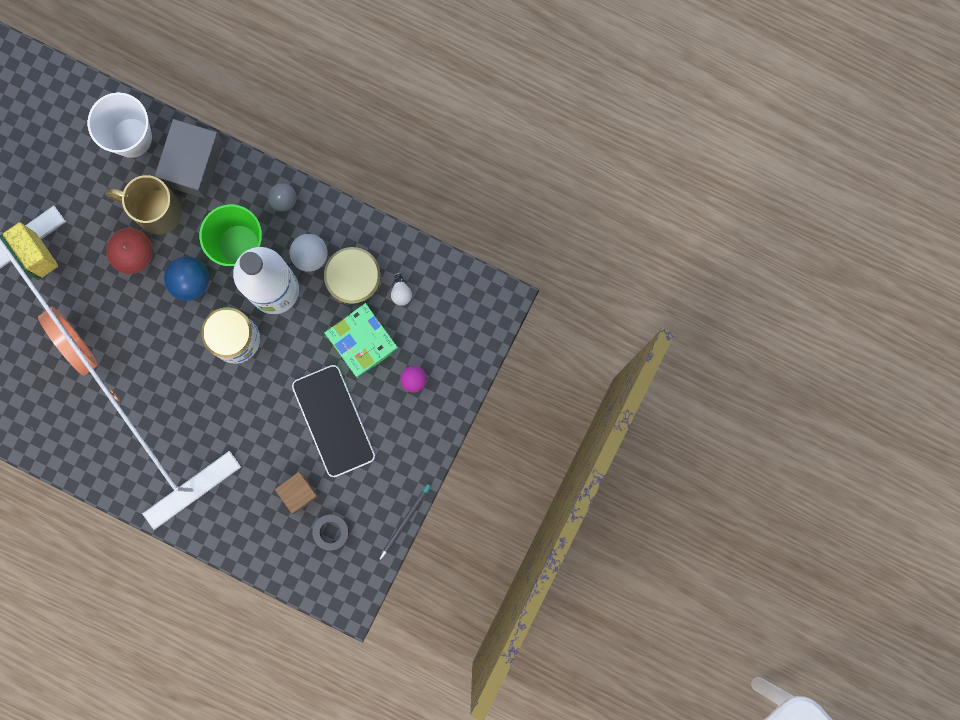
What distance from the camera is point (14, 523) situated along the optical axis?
145.76 inches

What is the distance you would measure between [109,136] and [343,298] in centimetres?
43.5

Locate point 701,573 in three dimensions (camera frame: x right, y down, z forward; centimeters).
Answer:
(43.0, 41.4, 369.6)

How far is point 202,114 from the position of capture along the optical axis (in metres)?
3.77

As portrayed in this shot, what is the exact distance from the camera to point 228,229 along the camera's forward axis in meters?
2.89

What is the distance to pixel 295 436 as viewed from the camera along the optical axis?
2.87 metres

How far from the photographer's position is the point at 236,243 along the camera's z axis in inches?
113.62

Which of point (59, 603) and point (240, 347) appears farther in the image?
point (59, 603)

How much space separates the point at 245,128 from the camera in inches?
148.32

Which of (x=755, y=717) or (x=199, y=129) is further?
(x=755, y=717)

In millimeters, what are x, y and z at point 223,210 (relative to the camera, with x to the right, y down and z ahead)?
(-378, -220, 2806)

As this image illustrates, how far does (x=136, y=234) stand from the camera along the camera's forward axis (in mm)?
2837

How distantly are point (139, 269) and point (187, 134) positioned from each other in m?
0.21

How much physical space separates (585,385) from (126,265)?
117.1 centimetres

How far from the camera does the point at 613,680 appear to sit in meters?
3.68

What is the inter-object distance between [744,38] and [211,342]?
4.919ft
